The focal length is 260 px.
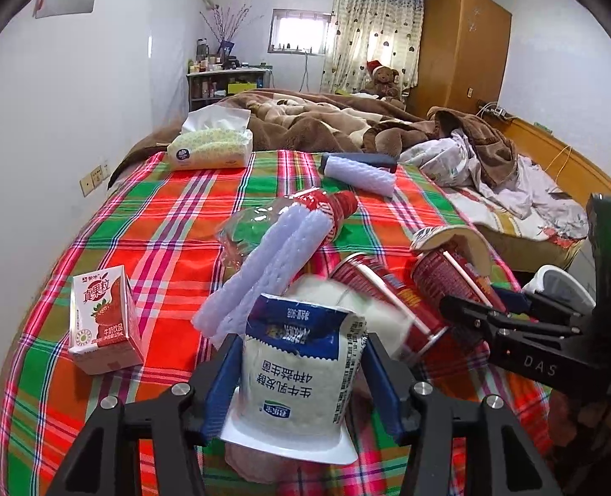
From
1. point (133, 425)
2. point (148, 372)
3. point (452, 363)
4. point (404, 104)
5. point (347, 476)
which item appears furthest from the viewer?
point (404, 104)

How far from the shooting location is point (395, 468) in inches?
4.17

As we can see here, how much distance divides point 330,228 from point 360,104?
1.51 meters

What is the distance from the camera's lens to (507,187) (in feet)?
2.72

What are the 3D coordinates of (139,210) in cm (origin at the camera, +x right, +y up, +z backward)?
(-21.7, 5.5, -28.6)

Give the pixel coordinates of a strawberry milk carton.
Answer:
[101, 319]

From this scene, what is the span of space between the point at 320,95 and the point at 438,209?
1.40 m

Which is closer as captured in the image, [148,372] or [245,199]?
[148,372]

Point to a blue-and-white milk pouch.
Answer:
(300, 372)

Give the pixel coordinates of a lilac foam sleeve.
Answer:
(276,265)

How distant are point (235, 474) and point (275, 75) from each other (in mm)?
2776

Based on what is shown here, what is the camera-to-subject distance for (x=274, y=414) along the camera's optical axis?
0.283 ft

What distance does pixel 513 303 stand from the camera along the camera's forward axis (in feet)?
0.51

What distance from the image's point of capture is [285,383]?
89 mm

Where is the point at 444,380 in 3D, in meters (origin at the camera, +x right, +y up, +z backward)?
(0.107, -0.097, -0.156)

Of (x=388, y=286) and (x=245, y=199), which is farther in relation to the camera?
(x=245, y=199)

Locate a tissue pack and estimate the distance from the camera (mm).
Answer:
[210,148], 369 mm

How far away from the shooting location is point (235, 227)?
191 millimetres

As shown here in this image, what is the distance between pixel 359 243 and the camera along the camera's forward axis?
27.3cm

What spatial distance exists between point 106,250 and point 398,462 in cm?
32.4

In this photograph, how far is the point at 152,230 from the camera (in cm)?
25.5

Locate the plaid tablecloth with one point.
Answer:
(168, 229)
